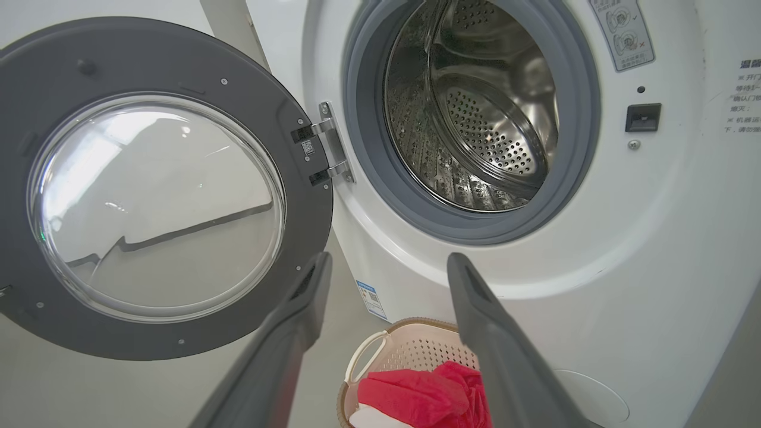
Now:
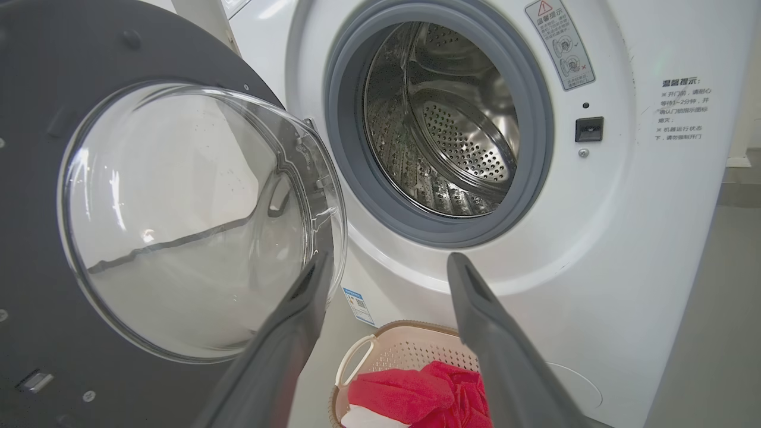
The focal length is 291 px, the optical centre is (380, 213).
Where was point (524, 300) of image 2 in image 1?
[551, 305]
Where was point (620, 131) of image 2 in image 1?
[681, 121]
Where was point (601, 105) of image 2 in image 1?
[659, 89]
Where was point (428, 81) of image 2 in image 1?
[453, 65]
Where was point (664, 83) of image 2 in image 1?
[743, 64]
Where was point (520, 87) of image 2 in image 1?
[564, 67]
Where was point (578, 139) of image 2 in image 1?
[628, 128]
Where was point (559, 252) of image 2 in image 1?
[595, 256]
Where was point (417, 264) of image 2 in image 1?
[434, 259]
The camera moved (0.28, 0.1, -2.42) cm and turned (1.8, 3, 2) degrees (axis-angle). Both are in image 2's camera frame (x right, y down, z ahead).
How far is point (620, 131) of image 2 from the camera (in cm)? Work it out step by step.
Match in image 1: (681, 121)
Lens distortion: too large to triangulate
Depth by eye ~ 23.0 cm
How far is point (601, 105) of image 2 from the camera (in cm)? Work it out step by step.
Match in image 1: (659, 89)
Lens distortion: too large to triangulate
Depth by eye ~ 23.3 cm
